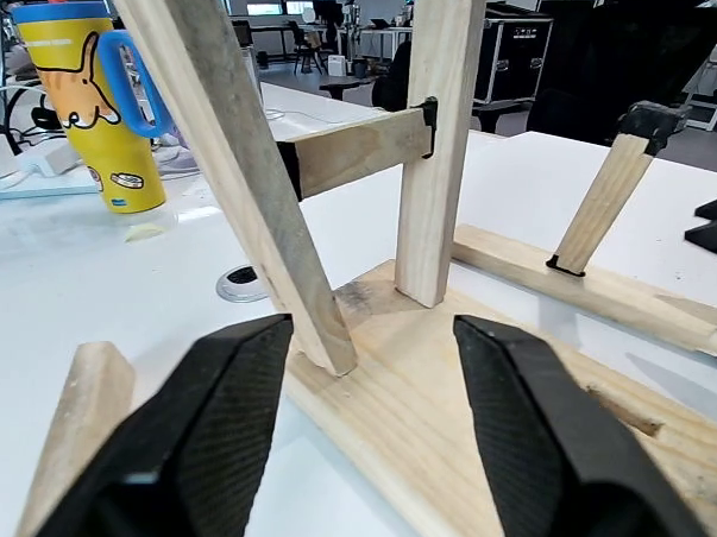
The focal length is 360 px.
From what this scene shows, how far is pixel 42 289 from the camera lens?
32.5cm

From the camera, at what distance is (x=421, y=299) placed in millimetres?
251

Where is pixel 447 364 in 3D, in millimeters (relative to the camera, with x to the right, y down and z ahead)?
(52, 56, 204)

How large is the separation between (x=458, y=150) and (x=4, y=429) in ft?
1.00

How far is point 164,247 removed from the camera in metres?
0.38

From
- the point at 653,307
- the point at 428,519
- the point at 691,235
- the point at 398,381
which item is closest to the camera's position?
the point at 428,519

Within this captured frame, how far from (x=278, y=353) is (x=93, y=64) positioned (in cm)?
43.8

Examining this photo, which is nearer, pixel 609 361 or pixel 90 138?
pixel 609 361

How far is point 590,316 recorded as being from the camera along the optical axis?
26.7 centimetres

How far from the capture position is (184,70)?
11.4 centimetres

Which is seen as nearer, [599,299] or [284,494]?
[284,494]

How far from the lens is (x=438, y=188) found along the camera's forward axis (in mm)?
213

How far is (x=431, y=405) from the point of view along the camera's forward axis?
181mm

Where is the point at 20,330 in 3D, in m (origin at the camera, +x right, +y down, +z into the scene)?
(-0.258, 0.048, 0.279)

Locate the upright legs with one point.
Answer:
(237, 166)

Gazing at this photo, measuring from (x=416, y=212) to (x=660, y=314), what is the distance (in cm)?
18.8

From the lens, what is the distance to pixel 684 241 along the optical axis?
35.0 centimetres

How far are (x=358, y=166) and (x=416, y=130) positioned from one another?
0.146 ft
